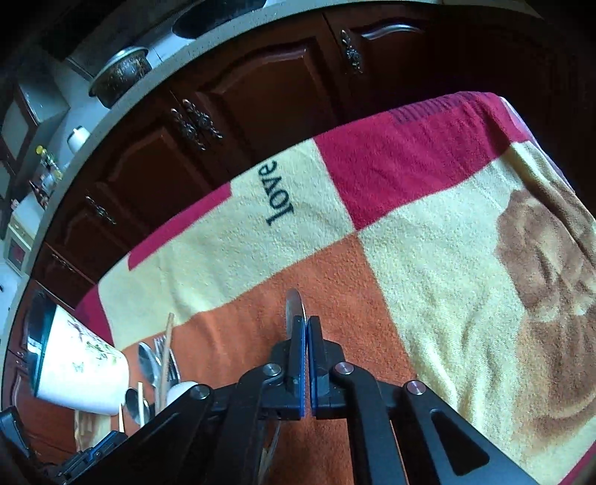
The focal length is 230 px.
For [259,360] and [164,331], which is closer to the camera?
[259,360]

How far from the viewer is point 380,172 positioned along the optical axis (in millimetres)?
168

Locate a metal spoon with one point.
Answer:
[294, 304]

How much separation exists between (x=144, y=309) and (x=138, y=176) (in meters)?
0.491

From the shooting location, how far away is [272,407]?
6.4 cm

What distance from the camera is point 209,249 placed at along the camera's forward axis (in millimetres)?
198

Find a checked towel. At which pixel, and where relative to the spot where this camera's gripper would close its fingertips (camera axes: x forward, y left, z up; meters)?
[428,231], offset (0.017, -0.092, 0.060)

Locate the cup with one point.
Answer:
(78, 366)

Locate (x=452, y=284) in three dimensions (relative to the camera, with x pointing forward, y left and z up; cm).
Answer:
(12.3, -9.6, -1.3)

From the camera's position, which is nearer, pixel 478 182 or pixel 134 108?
pixel 478 182

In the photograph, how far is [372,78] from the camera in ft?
1.400

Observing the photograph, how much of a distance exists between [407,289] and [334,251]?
2.37 inches

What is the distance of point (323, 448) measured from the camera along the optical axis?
0.100 m

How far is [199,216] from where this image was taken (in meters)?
0.202

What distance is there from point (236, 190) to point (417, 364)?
19.3 cm

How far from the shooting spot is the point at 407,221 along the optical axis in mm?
155

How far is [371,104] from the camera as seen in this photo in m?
0.487

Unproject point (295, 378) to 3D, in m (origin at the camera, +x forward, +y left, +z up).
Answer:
(0.076, 0.002, -0.041)

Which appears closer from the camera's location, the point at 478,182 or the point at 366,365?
the point at 366,365

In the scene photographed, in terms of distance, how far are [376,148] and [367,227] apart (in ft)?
0.239
